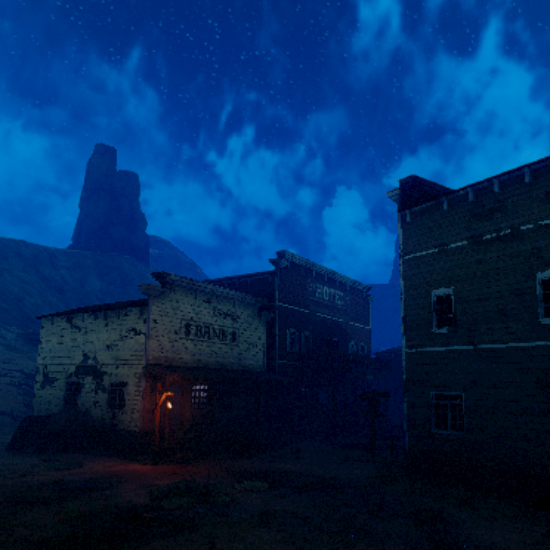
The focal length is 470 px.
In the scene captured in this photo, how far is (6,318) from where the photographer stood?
184 feet

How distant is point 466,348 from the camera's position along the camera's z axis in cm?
1802

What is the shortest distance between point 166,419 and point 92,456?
3795mm

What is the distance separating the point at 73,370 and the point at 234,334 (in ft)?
31.0

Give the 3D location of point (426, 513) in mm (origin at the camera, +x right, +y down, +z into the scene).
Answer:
(4224, 6722, 13332)

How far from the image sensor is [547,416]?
50.6 ft

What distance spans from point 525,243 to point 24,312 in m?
60.2

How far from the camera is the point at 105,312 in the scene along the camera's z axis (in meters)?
25.0

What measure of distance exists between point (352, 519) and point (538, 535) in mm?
4432

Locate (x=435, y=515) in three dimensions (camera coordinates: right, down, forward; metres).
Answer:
(4.43, 6.70, 13.22)

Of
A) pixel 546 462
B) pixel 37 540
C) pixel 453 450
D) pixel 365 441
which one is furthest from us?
pixel 365 441

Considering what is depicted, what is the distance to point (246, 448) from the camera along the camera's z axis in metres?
22.9

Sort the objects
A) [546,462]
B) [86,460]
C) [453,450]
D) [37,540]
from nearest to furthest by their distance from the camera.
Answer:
[37,540] < [546,462] < [453,450] < [86,460]

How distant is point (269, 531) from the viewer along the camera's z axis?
10731 mm

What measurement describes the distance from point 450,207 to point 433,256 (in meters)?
2.01

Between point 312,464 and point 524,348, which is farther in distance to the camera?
point 312,464

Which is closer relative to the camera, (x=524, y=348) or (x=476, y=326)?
(x=524, y=348)

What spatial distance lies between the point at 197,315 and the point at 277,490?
40.5 feet

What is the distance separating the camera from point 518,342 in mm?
16575

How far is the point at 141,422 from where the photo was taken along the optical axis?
21.8 m

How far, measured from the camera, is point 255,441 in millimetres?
24024

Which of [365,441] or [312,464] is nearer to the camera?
[312,464]

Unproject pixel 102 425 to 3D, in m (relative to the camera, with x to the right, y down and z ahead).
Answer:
(-8.87, 7.72, 23.38)
